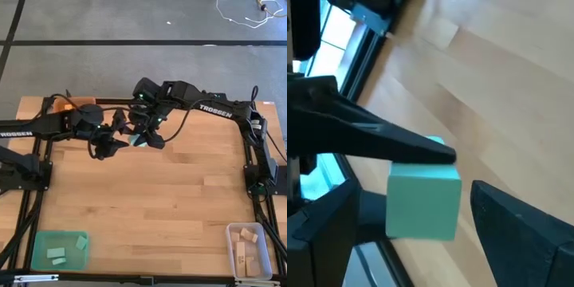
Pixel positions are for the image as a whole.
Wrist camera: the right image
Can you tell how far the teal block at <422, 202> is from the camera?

4.1 inches

